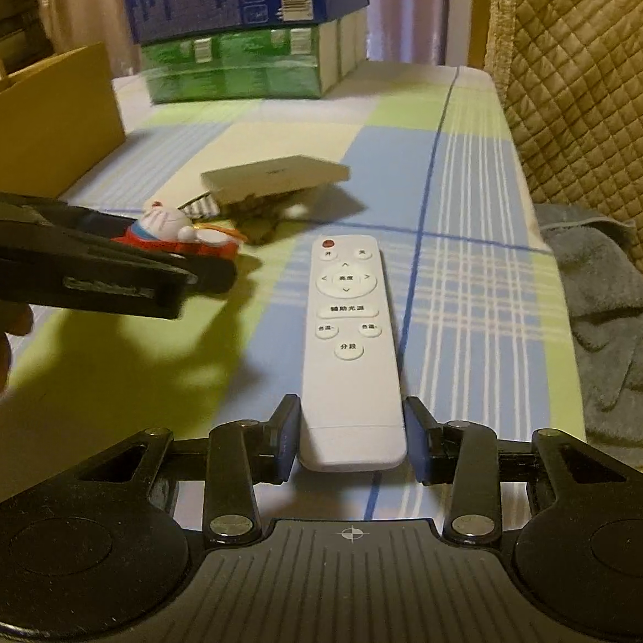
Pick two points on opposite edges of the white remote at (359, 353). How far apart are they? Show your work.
Physical size ~ 3.5 cm
Edges: (304, 353), (395, 353)
Size in pixels = 395 - 304 = 91 px
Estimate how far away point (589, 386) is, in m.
0.485
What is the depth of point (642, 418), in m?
0.459
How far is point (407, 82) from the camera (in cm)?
49.6
